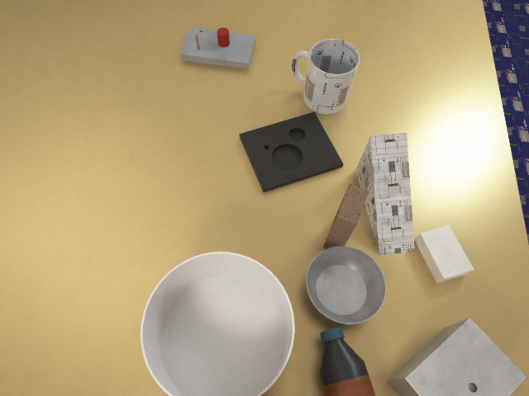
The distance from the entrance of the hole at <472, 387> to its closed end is 8 mm.
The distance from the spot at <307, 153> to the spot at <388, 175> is 146 mm.
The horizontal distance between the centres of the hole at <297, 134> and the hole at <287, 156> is 51 mm.
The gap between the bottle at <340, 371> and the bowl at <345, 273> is 5 mm.
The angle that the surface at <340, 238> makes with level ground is 90°.
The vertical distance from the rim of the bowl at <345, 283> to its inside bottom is 34 mm.
